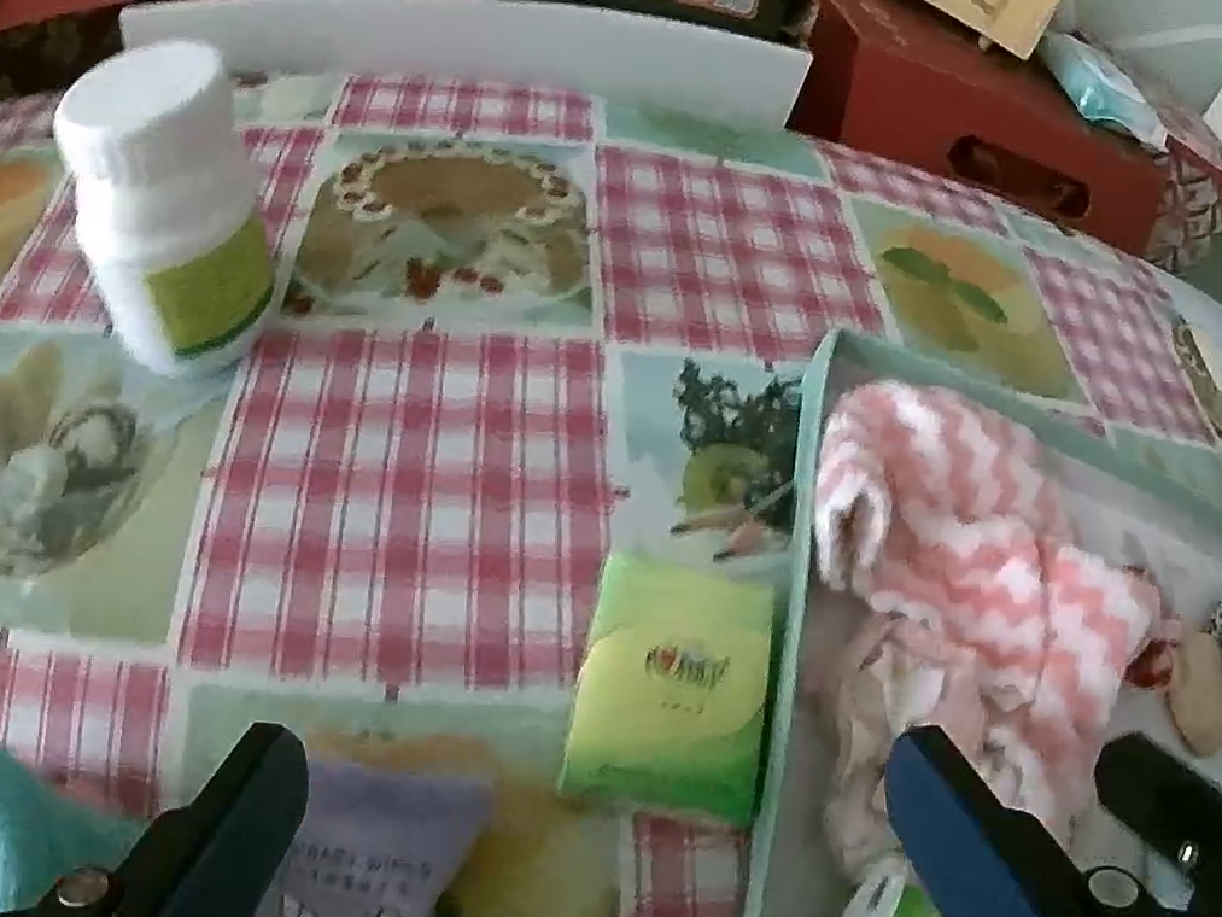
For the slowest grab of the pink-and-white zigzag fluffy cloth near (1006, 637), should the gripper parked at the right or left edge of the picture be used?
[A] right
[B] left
[B]
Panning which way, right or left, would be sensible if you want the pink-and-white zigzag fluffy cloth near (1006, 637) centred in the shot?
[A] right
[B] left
[A]
